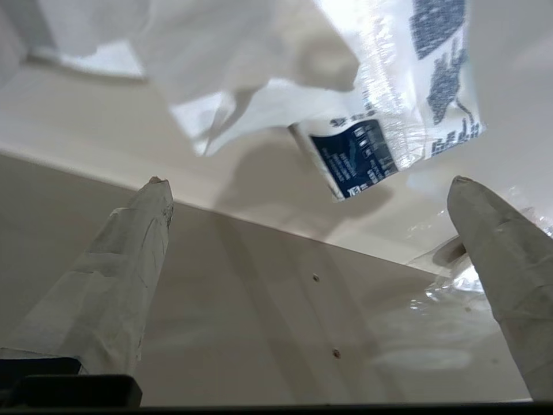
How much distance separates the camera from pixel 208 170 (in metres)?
0.257

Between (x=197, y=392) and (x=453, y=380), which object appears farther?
(x=453, y=380)

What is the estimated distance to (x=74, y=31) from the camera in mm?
172

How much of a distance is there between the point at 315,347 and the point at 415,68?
0.639 ft

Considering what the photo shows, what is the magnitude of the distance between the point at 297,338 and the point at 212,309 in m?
0.068

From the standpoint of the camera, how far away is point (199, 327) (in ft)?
0.729

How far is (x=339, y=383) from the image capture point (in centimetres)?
26.0

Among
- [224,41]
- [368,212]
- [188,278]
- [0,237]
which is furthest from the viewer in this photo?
[368,212]

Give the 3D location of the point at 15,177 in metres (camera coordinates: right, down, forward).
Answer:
(-0.149, -0.017, 0.210)

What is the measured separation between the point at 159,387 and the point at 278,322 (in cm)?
9.5

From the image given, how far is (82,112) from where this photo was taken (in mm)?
205

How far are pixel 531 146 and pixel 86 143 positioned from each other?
13.42 inches

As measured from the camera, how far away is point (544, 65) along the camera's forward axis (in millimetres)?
241

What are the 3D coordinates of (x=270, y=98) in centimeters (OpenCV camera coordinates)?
(-0.3, -4.8, 16.3)

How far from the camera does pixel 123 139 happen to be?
22.3 cm

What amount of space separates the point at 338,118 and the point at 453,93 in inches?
2.63

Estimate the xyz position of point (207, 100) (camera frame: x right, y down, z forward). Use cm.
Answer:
(-3.0, -4.5, 15.7)

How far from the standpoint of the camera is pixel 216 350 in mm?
220

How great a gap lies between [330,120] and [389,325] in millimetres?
230

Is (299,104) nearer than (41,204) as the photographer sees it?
Yes

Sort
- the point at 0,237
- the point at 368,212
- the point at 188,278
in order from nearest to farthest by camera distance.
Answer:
1. the point at 0,237
2. the point at 188,278
3. the point at 368,212

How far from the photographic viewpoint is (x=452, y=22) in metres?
0.158
